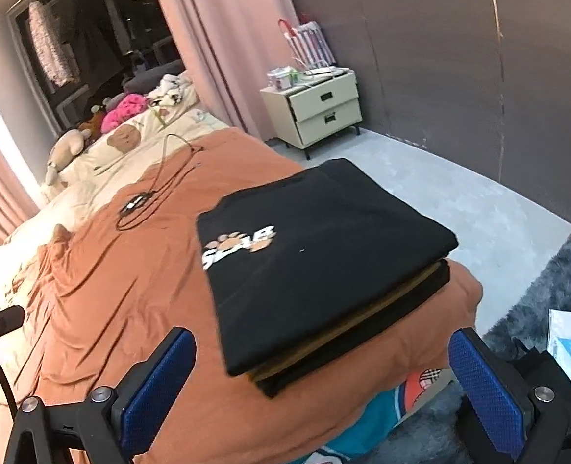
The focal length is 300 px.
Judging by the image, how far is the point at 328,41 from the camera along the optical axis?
1.81 metres

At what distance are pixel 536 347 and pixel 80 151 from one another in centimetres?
238.2

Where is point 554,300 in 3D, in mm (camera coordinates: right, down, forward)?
(783, 198, 654)

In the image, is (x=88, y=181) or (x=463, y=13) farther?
(x=88, y=181)

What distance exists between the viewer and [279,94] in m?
1.73

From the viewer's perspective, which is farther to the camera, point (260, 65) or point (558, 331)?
point (260, 65)

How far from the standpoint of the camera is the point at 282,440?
0.30 meters

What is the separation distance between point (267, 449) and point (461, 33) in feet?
5.11

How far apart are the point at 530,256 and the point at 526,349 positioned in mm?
417

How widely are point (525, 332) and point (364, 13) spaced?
1729mm

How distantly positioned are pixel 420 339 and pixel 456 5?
140.2 cm

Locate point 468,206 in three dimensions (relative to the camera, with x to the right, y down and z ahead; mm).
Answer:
(763, -116, 1159)

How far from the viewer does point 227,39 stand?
64.56 inches

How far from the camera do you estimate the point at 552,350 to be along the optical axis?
1.765ft

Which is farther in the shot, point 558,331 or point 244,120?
point 244,120

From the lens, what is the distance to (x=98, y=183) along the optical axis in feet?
4.89

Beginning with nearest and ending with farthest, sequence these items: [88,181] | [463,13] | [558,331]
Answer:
[558,331] → [463,13] → [88,181]

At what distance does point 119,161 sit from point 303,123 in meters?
1.17

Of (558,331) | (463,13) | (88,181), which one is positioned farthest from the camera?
(88,181)

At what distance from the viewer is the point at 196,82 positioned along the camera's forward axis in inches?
68.95

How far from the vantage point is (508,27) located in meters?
0.80

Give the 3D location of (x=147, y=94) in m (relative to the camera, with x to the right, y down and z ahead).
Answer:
(-0.969, -0.934, 1.859)

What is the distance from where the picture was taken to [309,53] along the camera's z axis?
5.954 ft
